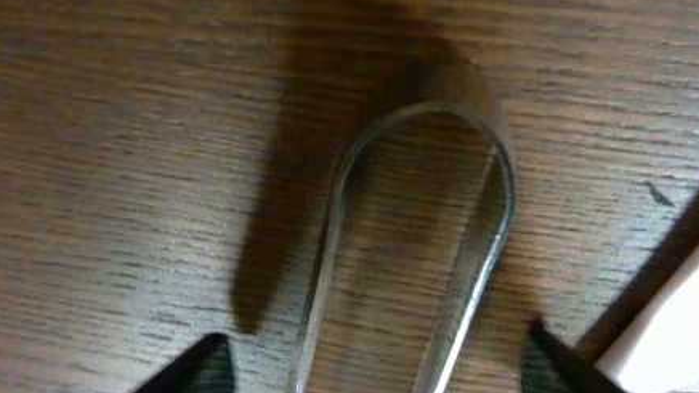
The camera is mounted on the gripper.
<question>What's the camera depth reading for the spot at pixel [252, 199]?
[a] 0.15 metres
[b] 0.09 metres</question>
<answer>b</answer>
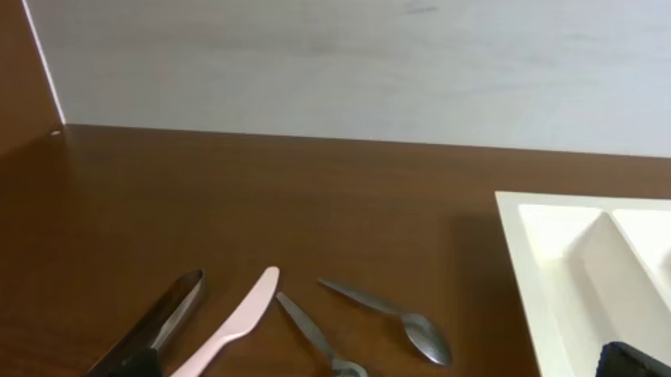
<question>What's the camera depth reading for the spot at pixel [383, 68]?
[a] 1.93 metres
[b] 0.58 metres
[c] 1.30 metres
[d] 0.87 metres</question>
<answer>b</answer>
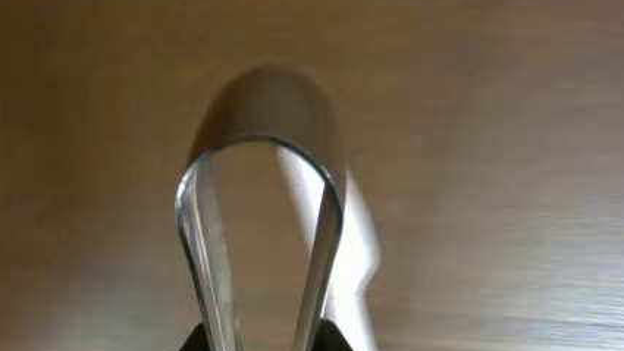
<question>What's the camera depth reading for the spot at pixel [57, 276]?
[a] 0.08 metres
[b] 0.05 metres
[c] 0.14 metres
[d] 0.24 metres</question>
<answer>d</answer>
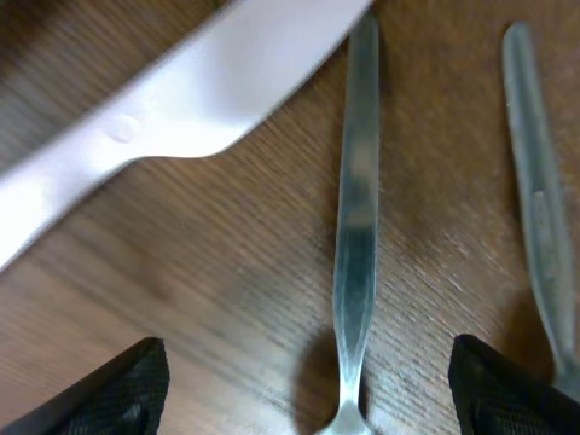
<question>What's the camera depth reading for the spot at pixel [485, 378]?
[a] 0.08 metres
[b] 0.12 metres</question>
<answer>a</answer>
